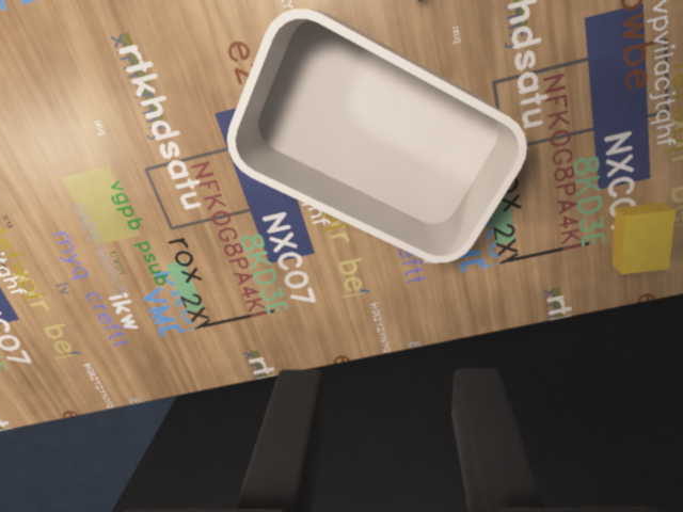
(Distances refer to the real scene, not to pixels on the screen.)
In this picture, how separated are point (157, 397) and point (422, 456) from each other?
31.9cm

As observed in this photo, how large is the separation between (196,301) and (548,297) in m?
0.30

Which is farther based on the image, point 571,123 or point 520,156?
point 571,123

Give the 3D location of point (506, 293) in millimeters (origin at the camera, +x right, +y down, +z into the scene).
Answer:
(139, 32, 431)

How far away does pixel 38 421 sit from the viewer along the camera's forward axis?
20.67 inches

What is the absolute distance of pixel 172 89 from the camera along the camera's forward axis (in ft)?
1.27

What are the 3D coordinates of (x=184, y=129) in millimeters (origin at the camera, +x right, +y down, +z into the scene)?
(-115, -93, 397)

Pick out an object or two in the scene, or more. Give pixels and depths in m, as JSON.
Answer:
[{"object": "bin", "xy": [372, 137], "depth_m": 0.384}, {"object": "block", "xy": [642, 238], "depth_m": 0.382}]

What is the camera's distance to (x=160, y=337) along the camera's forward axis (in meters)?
0.47

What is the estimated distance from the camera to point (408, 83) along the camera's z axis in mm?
367

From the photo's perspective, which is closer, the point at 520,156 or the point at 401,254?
the point at 520,156

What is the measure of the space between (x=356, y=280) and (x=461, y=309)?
0.09 metres

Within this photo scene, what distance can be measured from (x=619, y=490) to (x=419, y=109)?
435mm

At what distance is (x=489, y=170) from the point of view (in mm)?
365

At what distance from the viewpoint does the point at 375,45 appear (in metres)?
0.30

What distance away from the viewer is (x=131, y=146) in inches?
15.99

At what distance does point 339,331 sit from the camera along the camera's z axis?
45.8 cm
